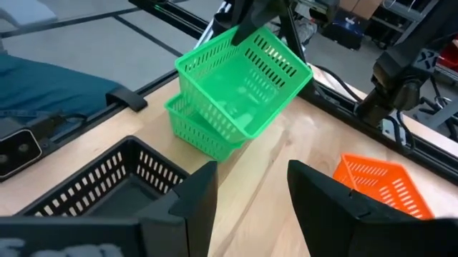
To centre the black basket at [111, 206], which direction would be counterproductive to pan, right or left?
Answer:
Right.
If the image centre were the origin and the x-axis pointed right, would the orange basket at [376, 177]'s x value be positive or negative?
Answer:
Positive.
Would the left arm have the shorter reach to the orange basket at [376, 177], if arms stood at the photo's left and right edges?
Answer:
No.
